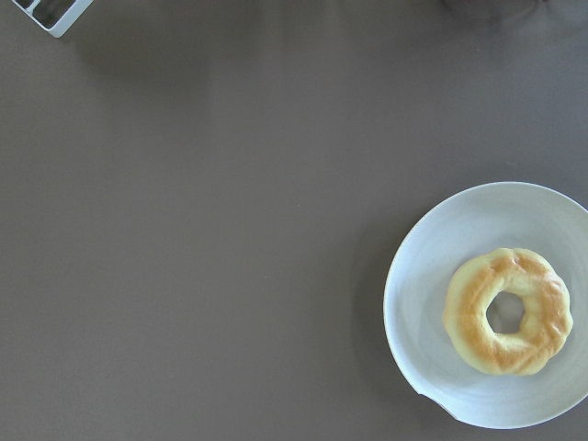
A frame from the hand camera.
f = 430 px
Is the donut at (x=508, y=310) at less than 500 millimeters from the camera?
yes

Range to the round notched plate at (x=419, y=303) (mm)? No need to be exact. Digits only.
359

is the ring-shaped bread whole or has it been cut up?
it looks whole, with no pieces cut off.

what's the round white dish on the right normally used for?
it's normally used for serving or holding food.

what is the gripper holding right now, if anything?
nothing that can be seen

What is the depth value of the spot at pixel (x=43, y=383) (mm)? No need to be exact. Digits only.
349

